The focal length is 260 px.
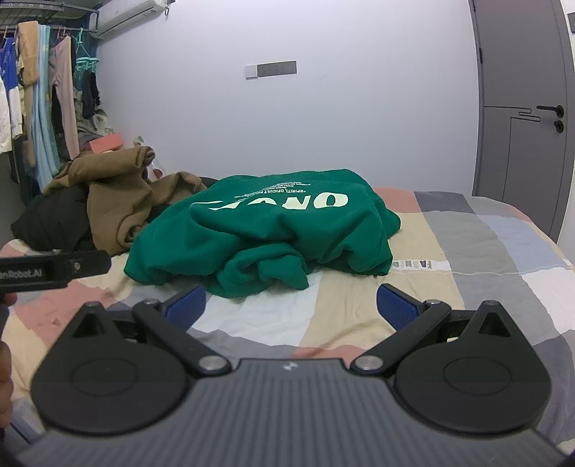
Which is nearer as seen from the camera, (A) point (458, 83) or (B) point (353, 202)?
(B) point (353, 202)

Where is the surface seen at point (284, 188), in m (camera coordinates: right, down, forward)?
(-0.012, -0.086, 0.620)

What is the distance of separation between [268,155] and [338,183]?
3.946 ft

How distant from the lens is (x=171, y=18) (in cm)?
137.5

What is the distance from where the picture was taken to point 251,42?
143.4 cm

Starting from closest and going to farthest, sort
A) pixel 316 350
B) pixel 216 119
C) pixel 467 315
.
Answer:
pixel 467 315, pixel 316 350, pixel 216 119

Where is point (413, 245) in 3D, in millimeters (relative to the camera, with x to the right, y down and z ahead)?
(242, 40, 482)

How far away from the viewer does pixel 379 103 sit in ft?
4.875

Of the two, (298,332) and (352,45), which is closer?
(298,332)

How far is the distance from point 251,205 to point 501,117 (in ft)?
5.047

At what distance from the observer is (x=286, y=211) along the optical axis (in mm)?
426

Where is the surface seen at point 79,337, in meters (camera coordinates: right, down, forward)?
(-0.068, 0.036, 0.060)

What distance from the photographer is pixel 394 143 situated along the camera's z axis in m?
1.568

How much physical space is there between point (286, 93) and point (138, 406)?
5.769 feet

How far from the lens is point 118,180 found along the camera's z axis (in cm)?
61.4

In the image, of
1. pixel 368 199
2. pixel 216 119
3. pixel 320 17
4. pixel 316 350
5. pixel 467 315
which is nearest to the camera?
pixel 467 315

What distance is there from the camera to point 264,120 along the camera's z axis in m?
1.650

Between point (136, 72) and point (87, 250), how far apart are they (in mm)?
1803

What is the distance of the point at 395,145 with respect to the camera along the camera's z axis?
5.161 feet

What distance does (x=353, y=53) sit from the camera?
1.380 meters

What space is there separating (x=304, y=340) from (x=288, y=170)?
5.064 feet

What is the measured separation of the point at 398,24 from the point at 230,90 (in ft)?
3.955

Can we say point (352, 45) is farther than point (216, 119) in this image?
No
